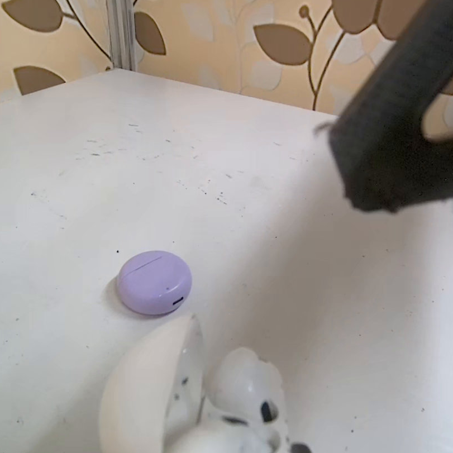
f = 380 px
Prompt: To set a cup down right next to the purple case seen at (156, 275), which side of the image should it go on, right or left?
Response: Left.

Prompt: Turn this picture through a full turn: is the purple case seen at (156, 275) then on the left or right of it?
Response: Left.

